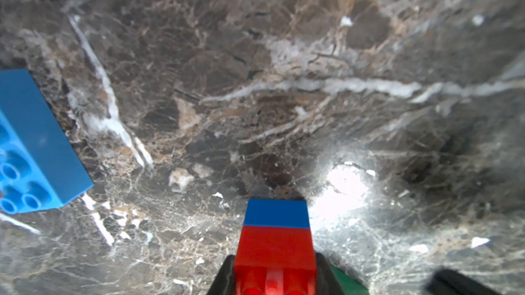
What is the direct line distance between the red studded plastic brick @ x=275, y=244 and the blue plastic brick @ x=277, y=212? Roughly 19 millimeters
